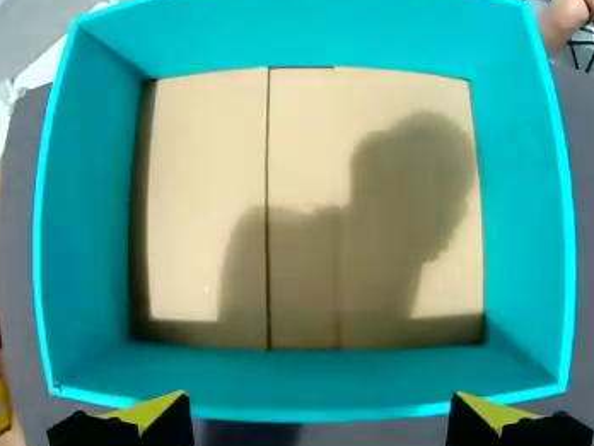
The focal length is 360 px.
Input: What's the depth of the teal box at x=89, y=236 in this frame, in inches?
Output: 10.8 in.
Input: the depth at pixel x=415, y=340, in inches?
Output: 12.4 in.
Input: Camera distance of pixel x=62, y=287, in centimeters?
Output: 23.2 cm.
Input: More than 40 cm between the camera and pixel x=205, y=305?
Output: No.
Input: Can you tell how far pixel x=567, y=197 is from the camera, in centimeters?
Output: 19.2 cm.
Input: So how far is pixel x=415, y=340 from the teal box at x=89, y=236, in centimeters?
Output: 31.1 cm.
